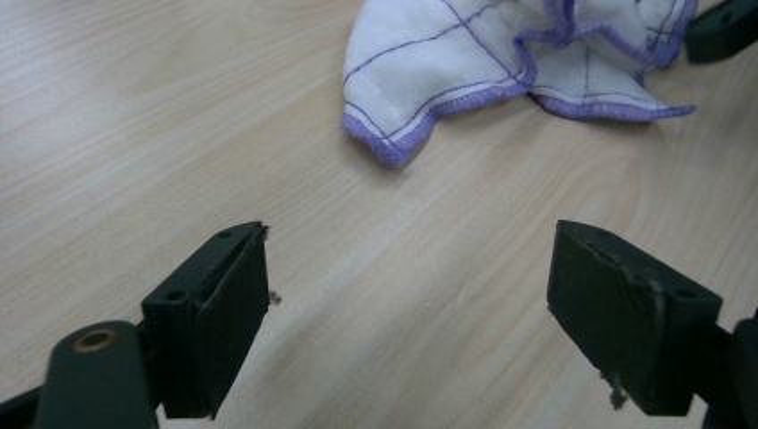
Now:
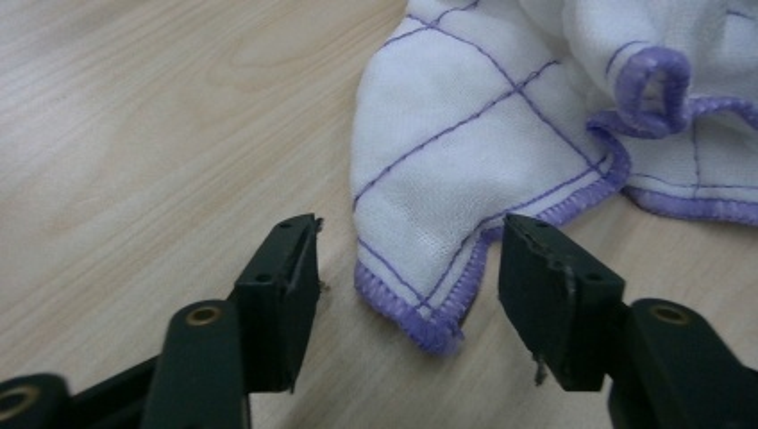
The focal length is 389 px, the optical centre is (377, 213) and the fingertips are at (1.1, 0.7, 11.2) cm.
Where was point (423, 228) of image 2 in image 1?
[390, 100]
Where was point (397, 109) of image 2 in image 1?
[380, 29]
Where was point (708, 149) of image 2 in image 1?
[594, 70]
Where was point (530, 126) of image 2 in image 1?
[470, 47]
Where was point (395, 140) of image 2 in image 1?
[376, 44]
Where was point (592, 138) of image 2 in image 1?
[514, 54]
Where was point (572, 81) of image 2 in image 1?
[503, 16]
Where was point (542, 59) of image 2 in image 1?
[482, 4]
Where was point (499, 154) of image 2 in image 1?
[445, 57]
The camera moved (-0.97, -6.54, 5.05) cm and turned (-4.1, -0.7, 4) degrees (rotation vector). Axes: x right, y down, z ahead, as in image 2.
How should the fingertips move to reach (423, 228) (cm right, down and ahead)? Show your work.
Same point in image 1: (390, 100)
Lens distortion: small
Without the rotation = (390, 100) rotated by (4.1, 0.7, -4) degrees = (386, 68)
Parallax in y = 68 - 228 = -160 px
Pixels from centre = 68 - 213 = -145 px
Depth = (focal length · move down - pixels from centre · move ahead) / parallax = (389 · (-6.54) - (-145) · 5.05) / (-160) = (-2544.06 - (-732.25)) / (-160) = -1811.81 / (-160) = 11.3 cm
Right of the camera = (x - centre x) · depth / focal length = (423 - 377) · 11.3 / 389 = 1.3 cm
Down from the camera = (y - centre y) · depth / focal length = (228 - 213) · 11.3 / 389 = 0.4 cm
From the fingertips = (right, down, depth) - fingertips = (1.3, 0.4, 11.3) - (1.1, 0.7, 11.2) = (0.2, -0.3, 0.1) cm
Between the fingers? yes
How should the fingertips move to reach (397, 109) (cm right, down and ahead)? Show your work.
Same point in image 1: (380, 29)
Lens distortion: small
Without the rotation = (380, 29) rotated by (4.1, 0.7, -4) degrees = (371, -6)
Parallax in y = -6 - 109 = -115 px
Pixels from centre = -6 - 213 = -219 px
Depth = (focal length · move down - pixels from centre · move ahead) / parallax = (389 · (-6.54) - (-219) · 5.05) / (-115) = (-2544.06 - (-1105.95)) / (-115) = -1438.11 / (-115) = 12.5 cm
Right of the camera = (x - centre x) · depth / focal length = (397 - 377) · 12.5 / 389 = 0.6 cm
Down from the camera = (y - centre y) · depth / focal length = (109 - 213) · 12.5 / 389 = -3.3 cm
From the fingertips = (right, down, depth) - fingertips = (0.6, -3.3, 12.5) - (1.1, 0.7, 11.2) = (-0.5, -4.0, 1.3) cm
Between the fingers? no
